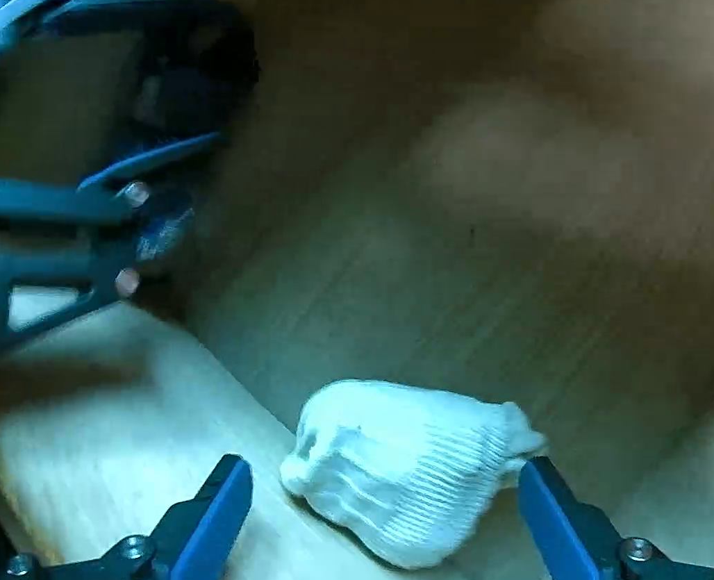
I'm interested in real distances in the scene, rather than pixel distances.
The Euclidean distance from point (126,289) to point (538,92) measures 19.6 centimeters.
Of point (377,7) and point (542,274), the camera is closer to point (542,274).
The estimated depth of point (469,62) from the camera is 18.7 centimeters.
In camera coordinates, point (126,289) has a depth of 14.7 centimeters.
